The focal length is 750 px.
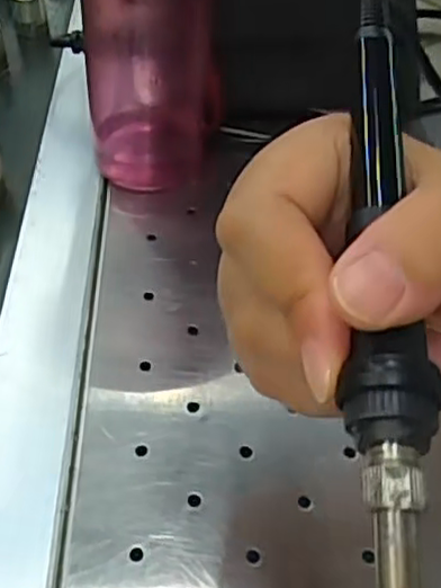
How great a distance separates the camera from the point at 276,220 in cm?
17.3

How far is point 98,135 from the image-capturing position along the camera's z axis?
0.402 meters

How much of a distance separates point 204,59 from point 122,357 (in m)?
0.181

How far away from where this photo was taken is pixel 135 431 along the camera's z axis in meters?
0.292

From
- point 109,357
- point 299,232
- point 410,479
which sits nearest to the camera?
point 410,479

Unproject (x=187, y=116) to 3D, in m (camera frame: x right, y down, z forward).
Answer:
(-0.019, -0.099, 0.415)

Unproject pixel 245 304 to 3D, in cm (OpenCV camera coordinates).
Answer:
(0.6, 0.2, 18.3)

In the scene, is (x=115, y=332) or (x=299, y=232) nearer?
(x=299, y=232)

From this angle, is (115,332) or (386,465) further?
(115,332)

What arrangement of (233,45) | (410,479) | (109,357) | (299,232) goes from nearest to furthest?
(410,479) < (299,232) < (109,357) < (233,45)

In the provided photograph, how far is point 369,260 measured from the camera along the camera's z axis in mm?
157

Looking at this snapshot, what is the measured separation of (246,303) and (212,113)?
0.842 ft

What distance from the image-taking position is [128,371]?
1.010 feet

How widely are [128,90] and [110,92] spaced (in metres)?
0.010

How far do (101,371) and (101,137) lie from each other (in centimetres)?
15.1

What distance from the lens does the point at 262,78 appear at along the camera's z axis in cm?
40.9

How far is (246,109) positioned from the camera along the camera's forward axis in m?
0.424

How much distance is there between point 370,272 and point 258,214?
0.031m

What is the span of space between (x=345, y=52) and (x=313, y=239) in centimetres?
26.2

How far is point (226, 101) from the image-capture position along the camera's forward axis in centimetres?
41.6

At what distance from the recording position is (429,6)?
508 mm

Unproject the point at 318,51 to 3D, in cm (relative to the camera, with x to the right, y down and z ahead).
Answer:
(5.4, -13.2, 40.2)

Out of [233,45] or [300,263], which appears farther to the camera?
[233,45]
